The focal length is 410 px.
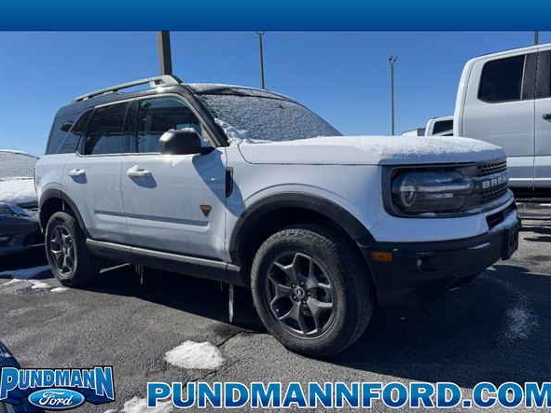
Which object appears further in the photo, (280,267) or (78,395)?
(280,267)

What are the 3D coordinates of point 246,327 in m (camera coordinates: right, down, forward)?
(-0.21, 0.88, 2.98)

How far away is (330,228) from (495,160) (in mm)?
1211

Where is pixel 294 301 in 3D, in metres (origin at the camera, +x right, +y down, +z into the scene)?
(0.12, 0.59, 2.52)

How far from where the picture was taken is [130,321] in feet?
10.6

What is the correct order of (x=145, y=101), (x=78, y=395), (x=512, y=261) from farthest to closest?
(x=512, y=261) > (x=145, y=101) > (x=78, y=395)

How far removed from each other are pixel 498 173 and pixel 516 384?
1298mm

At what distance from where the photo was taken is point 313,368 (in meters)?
2.37

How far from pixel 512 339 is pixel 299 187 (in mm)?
1676

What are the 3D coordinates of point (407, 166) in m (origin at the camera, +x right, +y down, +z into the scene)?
(0.71, -0.22, 2.19)

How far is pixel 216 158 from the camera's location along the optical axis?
281 cm

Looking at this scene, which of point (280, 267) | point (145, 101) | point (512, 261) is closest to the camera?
point (280, 267)

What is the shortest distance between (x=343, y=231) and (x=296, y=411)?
100 centimetres

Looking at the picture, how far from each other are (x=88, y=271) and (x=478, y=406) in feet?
11.6

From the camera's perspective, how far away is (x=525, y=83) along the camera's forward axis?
496 centimetres

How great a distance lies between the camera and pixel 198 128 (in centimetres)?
310

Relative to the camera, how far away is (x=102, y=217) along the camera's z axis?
12.2 feet

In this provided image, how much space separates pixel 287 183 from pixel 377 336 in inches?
47.8

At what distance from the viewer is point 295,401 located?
210 cm

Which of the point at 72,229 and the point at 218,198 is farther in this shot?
the point at 72,229

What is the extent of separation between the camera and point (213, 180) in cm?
279

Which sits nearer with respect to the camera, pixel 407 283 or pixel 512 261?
pixel 407 283

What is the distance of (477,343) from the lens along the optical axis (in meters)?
2.56
